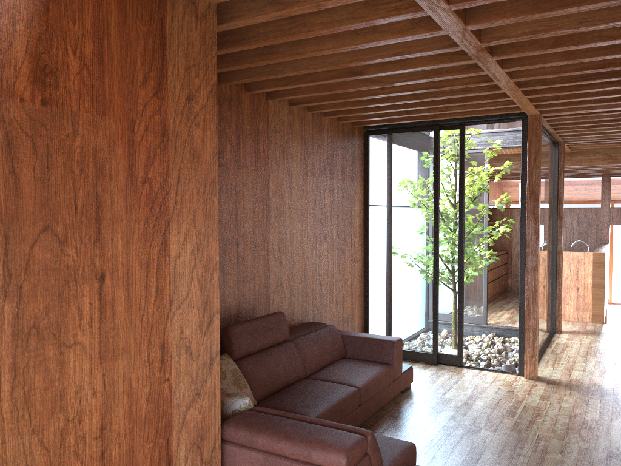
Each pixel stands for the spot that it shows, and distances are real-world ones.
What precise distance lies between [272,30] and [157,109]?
94 cm

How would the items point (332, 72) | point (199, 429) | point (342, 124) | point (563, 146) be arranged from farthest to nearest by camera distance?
1. point (563, 146)
2. point (342, 124)
3. point (332, 72)
4. point (199, 429)

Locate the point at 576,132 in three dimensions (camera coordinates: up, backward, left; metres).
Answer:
(1.09, -5.67, -2.71)

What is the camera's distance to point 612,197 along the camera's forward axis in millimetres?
9157

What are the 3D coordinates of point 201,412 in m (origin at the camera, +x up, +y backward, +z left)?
(-0.70, -2.14, 0.47)

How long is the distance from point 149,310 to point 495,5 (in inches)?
75.8

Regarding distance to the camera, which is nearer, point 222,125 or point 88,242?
point 88,242

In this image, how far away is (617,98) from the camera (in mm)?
4083

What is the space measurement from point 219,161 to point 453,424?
93.8 inches

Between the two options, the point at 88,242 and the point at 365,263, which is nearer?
the point at 88,242

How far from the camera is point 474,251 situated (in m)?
6.03

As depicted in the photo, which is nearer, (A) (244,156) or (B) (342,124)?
(A) (244,156)

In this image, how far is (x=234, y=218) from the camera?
364 cm

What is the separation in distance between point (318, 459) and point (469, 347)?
4679 mm

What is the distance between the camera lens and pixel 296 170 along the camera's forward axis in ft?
14.1

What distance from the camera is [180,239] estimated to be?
6.64ft

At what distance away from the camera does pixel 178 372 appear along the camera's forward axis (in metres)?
2.03

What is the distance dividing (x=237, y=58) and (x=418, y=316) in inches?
124

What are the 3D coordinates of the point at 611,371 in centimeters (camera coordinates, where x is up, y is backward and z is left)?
(-124, -493, -268)

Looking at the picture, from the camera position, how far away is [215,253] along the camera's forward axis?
220 cm

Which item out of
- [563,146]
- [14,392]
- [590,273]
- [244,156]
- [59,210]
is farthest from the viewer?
[590,273]

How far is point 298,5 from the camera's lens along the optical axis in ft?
7.22

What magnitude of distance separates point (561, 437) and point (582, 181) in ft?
22.9
